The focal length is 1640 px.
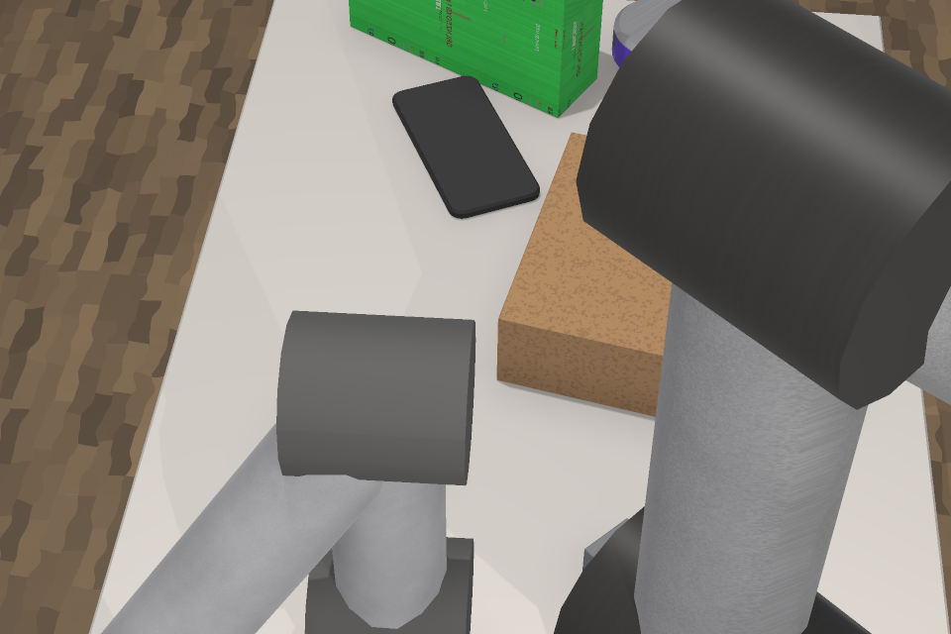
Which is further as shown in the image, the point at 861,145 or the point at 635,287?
the point at 635,287

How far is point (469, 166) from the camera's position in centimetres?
131.1

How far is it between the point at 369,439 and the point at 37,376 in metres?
1.43

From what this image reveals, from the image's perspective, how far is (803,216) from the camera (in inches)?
20.87

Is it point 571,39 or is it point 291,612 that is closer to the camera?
point 291,612

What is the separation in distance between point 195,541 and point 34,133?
170.7 cm

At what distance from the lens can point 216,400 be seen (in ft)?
3.80

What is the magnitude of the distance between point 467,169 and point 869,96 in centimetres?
78.2

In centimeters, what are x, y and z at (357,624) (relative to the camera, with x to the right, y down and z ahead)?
(-6.3, 16.4, 87.6)

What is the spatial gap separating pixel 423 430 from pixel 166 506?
406mm

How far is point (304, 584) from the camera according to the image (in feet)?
3.46

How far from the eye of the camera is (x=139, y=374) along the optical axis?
208.5 centimetres

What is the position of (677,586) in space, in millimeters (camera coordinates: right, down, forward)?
(90, 120, 729)

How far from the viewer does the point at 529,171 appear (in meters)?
1.31

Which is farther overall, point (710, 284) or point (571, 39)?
point (571, 39)

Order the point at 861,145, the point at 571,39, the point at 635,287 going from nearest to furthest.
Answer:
the point at 861,145
the point at 635,287
the point at 571,39

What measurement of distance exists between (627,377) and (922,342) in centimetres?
54.4

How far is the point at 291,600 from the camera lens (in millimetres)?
1048

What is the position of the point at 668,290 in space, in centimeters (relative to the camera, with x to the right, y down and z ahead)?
(13.4, -1.8, 114.0)

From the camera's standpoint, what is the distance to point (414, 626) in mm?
874

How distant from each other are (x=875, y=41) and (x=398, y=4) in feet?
1.37

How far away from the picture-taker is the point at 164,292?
7.157 ft

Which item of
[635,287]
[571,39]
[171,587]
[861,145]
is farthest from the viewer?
[571,39]
